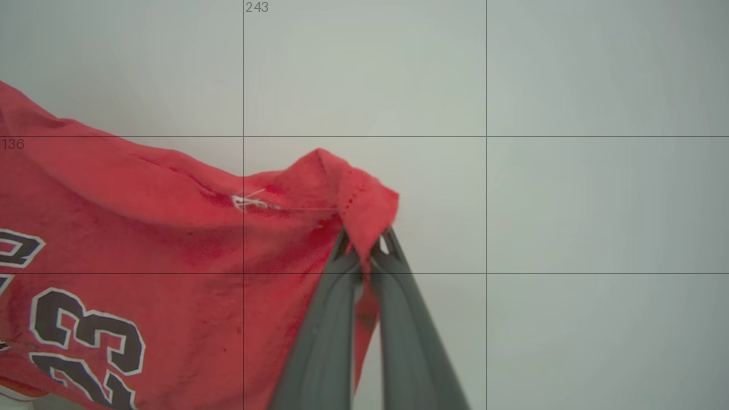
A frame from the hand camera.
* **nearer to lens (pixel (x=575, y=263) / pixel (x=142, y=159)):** pixel (x=142, y=159)
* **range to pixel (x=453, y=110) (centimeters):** 28.0
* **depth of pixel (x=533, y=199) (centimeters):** 27.3
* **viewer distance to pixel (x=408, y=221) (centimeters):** 26.8
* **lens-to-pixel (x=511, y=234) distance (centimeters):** 26.5
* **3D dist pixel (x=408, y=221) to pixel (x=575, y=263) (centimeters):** 15.8
